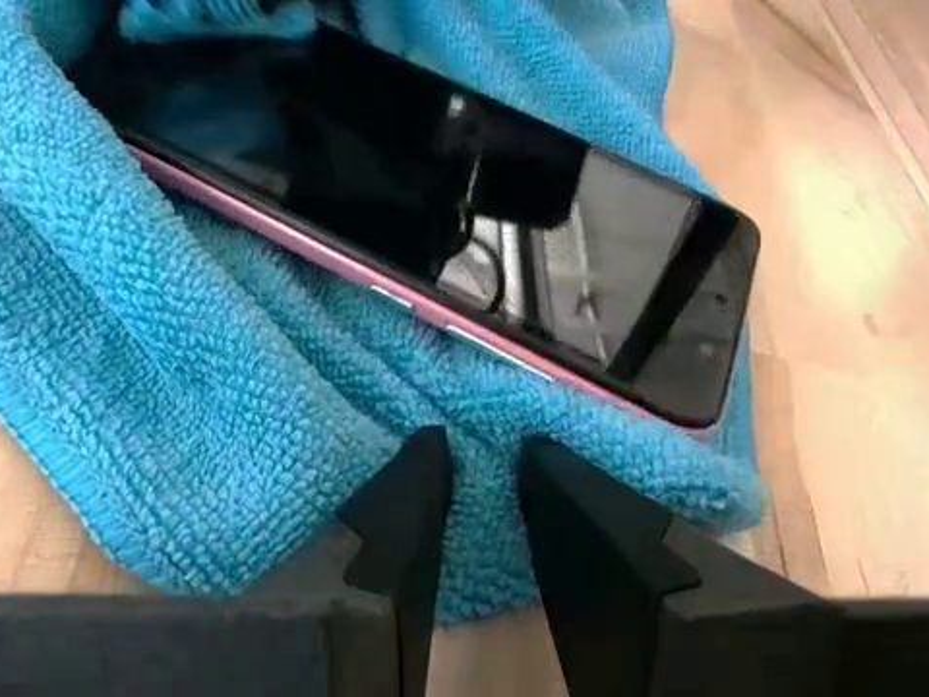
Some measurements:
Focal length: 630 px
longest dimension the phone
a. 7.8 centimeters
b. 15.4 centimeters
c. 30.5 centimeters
b.
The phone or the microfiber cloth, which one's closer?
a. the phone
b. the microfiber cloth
b.
